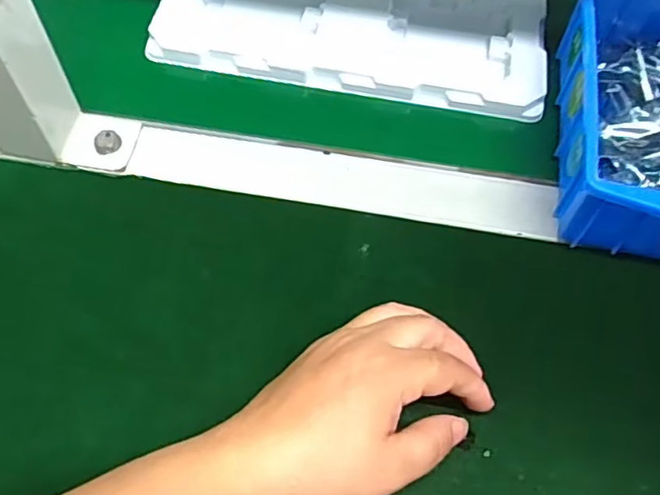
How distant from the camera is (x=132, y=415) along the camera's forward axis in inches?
12.29

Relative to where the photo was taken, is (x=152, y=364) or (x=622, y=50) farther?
(x=622, y=50)

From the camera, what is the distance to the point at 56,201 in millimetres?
374

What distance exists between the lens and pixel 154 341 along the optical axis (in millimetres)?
331

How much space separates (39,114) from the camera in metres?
0.36

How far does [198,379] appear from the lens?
1.056 ft

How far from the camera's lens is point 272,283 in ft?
1.14

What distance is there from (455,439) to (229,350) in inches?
4.84

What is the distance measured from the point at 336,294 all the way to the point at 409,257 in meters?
0.05

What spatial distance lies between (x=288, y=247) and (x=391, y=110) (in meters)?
0.15

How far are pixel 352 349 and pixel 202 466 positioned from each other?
0.08 metres

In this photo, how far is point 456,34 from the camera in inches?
18.21

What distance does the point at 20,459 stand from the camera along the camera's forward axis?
299mm

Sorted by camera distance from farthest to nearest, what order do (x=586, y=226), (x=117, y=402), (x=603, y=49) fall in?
(x=603, y=49), (x=586, y=226), (x=117, y=402)

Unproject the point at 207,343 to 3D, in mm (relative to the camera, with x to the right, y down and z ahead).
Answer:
(-65, 51, 331)

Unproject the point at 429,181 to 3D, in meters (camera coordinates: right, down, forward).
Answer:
(0.063, -0.042, 0.393)

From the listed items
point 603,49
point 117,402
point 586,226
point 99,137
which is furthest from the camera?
point 603,49

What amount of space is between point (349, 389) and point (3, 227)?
0.769ft

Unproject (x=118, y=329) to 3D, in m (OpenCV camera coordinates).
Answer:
(-0.113, 0.043, 0.334)

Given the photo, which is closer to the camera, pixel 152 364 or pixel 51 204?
pixel 152 364

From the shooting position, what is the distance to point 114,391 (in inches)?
12.51

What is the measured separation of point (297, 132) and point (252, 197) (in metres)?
0.11
